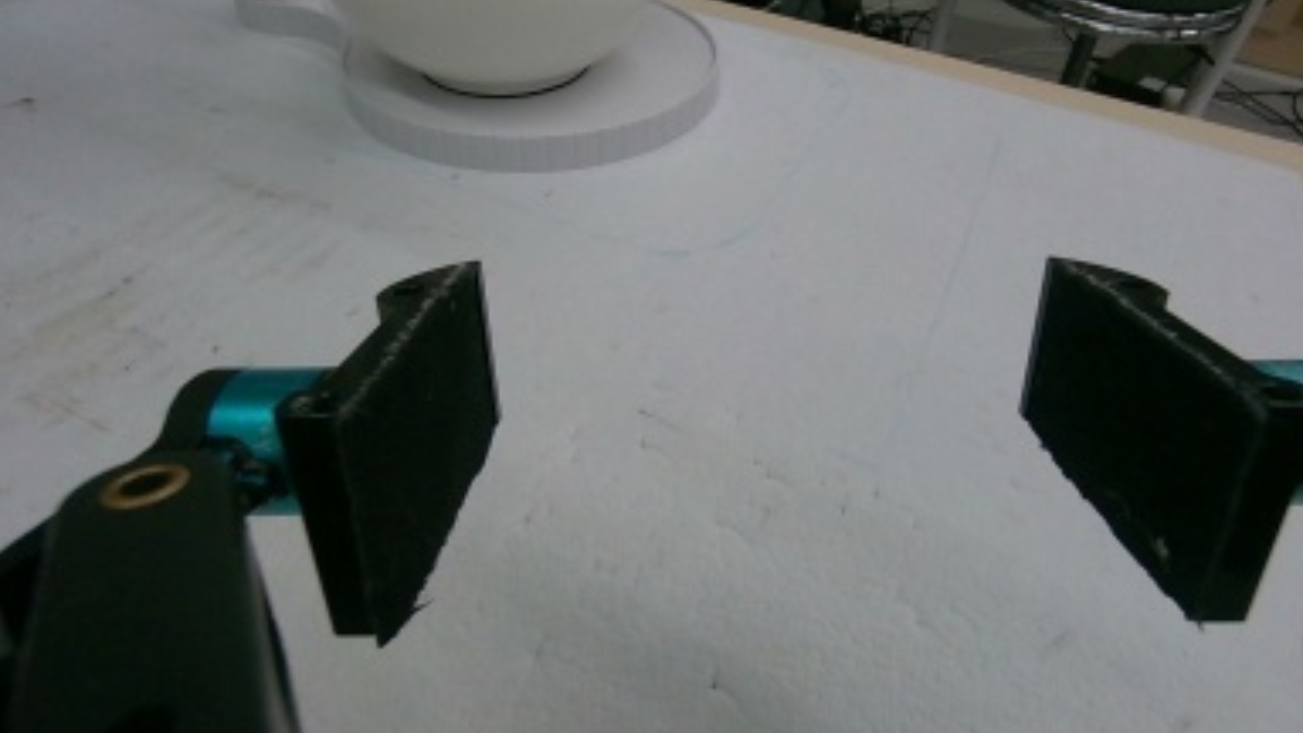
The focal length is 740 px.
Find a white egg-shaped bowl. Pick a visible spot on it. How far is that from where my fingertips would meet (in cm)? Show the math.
Where the fingertips would meet: pixel (759, 388), depth ≈ 11.2 cm
White egg-shaped bowl: pixel (500, 22), depth ≈ 25.6 cm
Forward = object depth - fingertip depth = 25.6 - 11.2 = 14.4 cm
Right of the fingertips ≈ -7.9 cm
Down from the fingertips ≈ -11.9 cm
Distance = sqrt(forward^2 + right^2 + down^2) = sqrt(14.4^2 + (-7.9)^2 + (-11.9)^2) = 20.3 cm
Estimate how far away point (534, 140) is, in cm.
27.8
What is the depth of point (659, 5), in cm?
37.7
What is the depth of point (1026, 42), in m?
2.075
